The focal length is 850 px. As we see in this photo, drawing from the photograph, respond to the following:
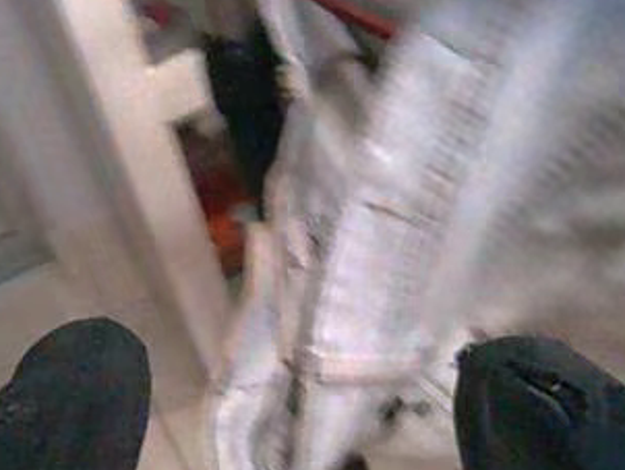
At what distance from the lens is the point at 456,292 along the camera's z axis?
301 millimetres

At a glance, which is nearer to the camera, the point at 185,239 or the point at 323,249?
the point at 323,249

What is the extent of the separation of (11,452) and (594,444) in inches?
1.94

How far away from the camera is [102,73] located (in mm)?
830

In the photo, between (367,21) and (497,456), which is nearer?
(497,456)

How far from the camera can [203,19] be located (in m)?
0.323

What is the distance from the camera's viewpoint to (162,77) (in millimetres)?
868

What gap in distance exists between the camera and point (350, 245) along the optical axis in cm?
29.4

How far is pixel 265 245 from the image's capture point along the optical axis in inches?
14.20

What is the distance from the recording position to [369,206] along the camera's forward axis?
0.286m

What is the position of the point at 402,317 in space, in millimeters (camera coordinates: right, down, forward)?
(32, 30, 301)

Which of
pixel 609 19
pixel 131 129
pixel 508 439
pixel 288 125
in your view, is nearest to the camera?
pixel 508 439

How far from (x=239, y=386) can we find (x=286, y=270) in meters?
0.064

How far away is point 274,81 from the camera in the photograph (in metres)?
0.336

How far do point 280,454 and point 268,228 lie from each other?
0.095 meters

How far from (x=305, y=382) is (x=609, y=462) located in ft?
0.824

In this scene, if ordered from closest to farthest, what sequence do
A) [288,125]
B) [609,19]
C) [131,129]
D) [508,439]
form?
[508,439]
[609,19]
[288,125]
[131,129]

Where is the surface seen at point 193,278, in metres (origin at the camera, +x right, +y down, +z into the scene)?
(-0.143, 0.053, 1.004)

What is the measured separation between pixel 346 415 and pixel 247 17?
155mm

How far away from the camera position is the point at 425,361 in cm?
31.8

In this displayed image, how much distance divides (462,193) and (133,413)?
0.191 meters

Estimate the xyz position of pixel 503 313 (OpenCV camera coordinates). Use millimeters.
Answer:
(71, 30, 324)

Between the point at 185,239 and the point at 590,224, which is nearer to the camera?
the point at 590,224
